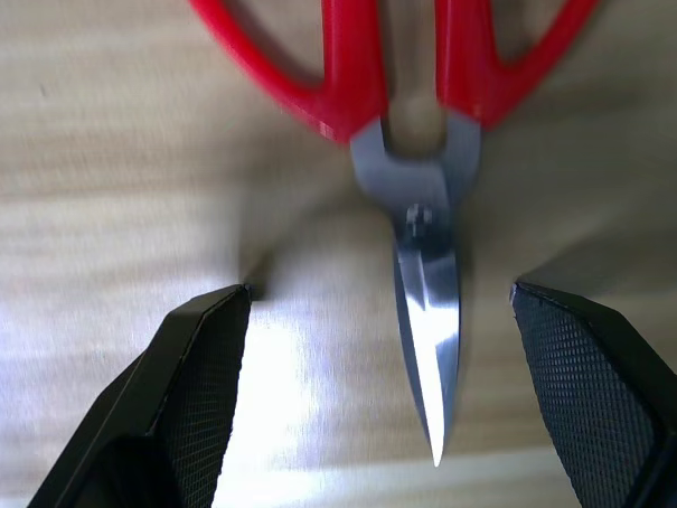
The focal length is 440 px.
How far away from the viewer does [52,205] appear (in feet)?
0.332

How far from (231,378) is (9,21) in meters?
0.087

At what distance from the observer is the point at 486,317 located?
0.106m

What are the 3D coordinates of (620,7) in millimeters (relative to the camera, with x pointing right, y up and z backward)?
(56, 49, -87)

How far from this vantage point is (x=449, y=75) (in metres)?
0.087

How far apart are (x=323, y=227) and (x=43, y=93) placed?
0.067m

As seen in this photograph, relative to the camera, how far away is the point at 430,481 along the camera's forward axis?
123 mm

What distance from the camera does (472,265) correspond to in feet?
0.336

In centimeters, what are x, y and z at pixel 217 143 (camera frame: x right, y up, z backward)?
(-2.6, 2.4, -9.7)

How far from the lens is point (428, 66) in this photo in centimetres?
9.0

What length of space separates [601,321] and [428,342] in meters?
0.039

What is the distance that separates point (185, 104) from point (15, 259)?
56 mm

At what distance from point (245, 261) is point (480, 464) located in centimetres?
8.6

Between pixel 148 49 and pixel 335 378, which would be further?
pixel 335 378

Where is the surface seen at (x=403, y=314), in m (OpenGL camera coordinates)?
(0.015, -0.014, -0.103)

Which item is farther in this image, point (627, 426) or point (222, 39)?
point (222, 39)

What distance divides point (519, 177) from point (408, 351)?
0.047m

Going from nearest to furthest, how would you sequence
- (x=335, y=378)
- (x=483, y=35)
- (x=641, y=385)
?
1. (x=641, y=385)
2. (x=483, y=35)
3. (x=335, y=378)

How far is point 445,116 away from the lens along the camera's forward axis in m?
0.091

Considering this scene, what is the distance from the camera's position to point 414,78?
0.091 meters

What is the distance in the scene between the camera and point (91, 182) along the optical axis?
0.327 feet

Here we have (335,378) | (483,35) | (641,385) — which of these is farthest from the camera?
(335,378)

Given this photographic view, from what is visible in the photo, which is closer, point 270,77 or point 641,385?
point 641,385
